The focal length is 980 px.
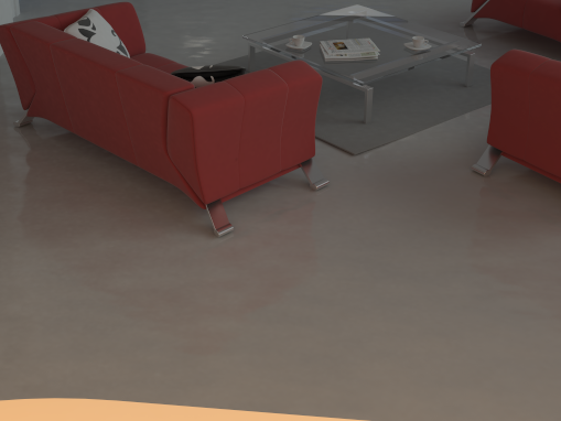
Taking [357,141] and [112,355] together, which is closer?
[112,355]

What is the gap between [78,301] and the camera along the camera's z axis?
4.37 m

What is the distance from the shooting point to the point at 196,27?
774cm

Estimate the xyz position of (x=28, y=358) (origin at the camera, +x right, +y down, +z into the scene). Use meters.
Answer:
(-1.04, 0.61, 4.00)

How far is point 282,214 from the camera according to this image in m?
5.09

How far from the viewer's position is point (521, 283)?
4559mm

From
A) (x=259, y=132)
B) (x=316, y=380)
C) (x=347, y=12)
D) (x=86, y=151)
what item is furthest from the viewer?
(x=347, y=12)

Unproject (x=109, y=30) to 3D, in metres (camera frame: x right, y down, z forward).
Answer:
(-1.03, -1.09, 5.79)

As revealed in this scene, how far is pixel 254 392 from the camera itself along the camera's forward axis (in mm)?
3852

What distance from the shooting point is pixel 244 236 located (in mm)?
4890

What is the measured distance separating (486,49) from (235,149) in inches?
122

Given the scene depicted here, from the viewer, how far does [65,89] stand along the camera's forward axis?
5343 mm

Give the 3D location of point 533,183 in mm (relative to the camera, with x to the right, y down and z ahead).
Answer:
(1368, -150, 5426)

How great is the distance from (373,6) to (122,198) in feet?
12.5

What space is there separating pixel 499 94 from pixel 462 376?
192cm

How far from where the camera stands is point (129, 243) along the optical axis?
4.82m

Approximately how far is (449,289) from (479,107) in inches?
84.6

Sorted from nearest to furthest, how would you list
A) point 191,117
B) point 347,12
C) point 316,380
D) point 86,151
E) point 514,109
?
point 316,380
point 191,117
point 514,109
point 86,151
point 347,12

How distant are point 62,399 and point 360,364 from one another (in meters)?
2.95

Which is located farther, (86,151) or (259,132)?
(86,151)

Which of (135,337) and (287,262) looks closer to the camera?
(135,337)

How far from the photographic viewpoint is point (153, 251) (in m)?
4.75

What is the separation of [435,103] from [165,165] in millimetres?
2180
